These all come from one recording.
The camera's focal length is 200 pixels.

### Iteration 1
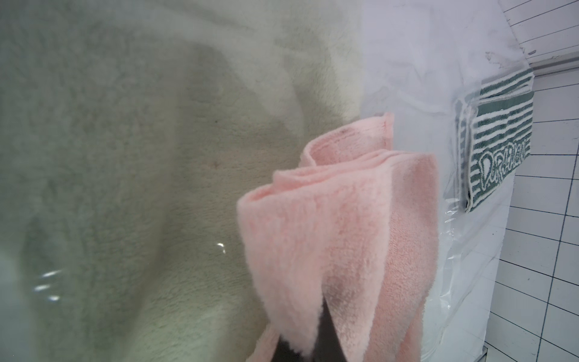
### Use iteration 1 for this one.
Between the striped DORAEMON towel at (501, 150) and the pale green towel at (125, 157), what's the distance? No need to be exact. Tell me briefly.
About 0.56 metres.


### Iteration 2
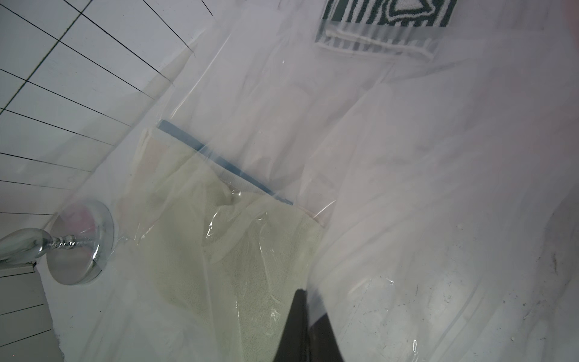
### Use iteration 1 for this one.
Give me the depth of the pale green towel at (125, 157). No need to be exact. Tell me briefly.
0.10 metres.

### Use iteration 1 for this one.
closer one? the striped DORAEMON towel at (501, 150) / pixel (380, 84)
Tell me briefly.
Pixel (380, 84) is closer.

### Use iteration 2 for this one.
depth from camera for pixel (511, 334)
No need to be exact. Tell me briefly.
The camera is 0.21 metres from pixel (511, 334).

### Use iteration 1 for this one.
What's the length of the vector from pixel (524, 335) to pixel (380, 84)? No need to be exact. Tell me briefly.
The distance is about 0.72 metres.

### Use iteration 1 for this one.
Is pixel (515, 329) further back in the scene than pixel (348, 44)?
Yes

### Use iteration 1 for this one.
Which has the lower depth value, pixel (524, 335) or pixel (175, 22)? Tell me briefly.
I'd say pixel (175, 22).

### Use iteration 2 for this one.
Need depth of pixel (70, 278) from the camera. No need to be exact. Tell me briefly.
Its depth is about 0.38 metres.

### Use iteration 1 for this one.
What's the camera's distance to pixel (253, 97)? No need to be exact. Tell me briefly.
It's roughly 0.13 metres from the lens.

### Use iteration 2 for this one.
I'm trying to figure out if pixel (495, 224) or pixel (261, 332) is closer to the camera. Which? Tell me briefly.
It's pixel (495, 224).

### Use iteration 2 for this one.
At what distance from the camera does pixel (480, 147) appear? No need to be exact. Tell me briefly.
0.24 metres or so.

